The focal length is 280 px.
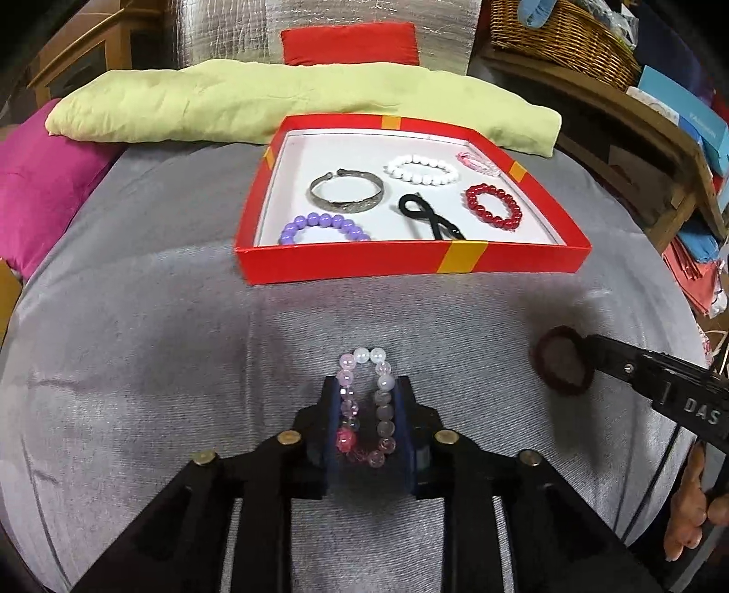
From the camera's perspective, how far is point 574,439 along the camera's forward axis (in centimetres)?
11.3

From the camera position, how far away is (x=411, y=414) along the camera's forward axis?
9.3 cm

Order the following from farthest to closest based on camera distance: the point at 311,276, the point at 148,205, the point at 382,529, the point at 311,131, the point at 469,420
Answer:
the point at 311,131 → the point at 148,205 → the point at 311,276 → the point at 469,420 → the point at 382,529

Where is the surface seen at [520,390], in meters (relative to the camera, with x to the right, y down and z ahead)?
(0.084, 0.042, 0.131)

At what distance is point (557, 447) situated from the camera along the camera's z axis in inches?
4.35

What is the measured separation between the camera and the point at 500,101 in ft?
1.104

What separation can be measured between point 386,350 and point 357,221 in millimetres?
104

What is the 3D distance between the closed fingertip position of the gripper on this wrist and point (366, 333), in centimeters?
3.0

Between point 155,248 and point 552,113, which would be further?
point 552,113

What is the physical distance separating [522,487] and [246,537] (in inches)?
2.68

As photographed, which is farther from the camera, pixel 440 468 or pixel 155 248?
pixel 155 248

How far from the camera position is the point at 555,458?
107 mm

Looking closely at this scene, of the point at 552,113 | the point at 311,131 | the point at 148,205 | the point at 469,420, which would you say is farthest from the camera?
the point at 552,113

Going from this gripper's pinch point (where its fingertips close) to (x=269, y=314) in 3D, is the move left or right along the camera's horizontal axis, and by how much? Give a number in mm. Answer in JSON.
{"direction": "left", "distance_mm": 53}

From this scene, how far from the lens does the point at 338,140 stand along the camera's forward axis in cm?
29.3

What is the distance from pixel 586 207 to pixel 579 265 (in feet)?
0.745

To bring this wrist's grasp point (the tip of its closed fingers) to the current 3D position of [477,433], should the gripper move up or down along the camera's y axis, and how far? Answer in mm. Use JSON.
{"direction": "down", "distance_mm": 23}

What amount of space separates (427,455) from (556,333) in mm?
138

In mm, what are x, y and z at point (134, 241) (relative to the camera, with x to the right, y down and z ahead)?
(-204, -64, 180)

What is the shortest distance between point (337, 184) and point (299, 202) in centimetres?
4.2

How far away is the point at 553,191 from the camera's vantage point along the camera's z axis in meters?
0.306

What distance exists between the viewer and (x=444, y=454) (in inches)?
2.86

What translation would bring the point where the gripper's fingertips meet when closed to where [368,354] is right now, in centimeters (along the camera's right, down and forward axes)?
(0.2, -1.5, 0.8)

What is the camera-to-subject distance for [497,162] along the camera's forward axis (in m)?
0.284

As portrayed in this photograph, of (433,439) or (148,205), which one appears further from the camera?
(148,205)

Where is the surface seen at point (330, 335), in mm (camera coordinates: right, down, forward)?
(-18, 12, 145)

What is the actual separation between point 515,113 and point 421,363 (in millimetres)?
475
